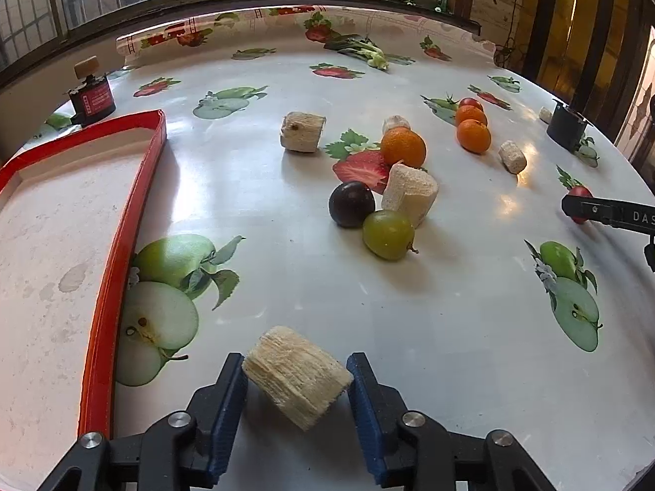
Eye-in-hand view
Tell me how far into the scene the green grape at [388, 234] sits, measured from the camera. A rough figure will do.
15 centimetres
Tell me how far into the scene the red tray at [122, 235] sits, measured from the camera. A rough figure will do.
14 centimetres
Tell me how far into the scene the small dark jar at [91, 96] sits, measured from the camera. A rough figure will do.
27 centimetres
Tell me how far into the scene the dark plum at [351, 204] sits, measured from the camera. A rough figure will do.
16 centimetres
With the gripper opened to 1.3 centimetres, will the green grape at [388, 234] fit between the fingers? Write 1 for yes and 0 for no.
0
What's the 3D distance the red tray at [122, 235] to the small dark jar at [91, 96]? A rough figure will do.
31 centimetres
